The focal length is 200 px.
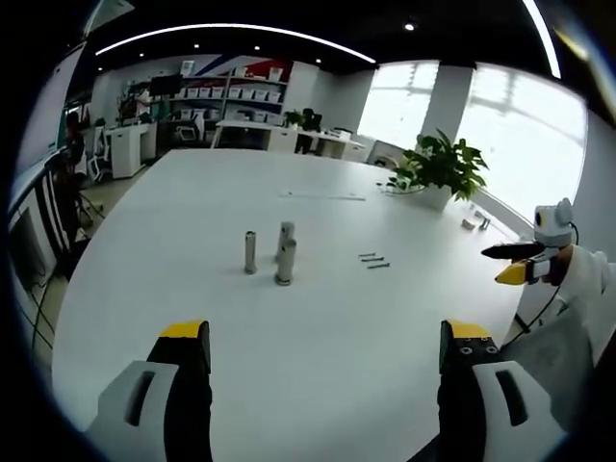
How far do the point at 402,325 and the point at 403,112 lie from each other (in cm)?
372.9

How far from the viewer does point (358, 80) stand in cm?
380.5

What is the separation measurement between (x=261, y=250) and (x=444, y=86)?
3322 millimetres

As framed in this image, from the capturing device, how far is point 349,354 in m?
0.203

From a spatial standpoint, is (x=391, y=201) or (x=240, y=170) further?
(x=391, y=201)

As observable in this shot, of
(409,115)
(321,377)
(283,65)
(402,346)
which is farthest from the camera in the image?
(283,65)

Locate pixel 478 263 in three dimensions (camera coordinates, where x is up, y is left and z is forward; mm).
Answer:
(-87, -487, 487)

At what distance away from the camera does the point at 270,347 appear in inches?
7.47

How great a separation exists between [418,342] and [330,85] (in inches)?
238.88

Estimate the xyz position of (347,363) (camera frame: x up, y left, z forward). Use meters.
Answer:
(-0.142, -0.030, 0.193)

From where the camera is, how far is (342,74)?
4319 millimetres

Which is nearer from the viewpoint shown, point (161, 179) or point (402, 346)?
point (402, 346)

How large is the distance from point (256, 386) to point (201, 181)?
0.542 metres

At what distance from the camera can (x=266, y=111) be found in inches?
166.32

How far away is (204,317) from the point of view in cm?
19.5

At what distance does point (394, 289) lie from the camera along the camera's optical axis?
0.318 metres

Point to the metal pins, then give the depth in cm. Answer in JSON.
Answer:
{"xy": [286, 262], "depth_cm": 25.7}

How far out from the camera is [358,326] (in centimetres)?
24.0
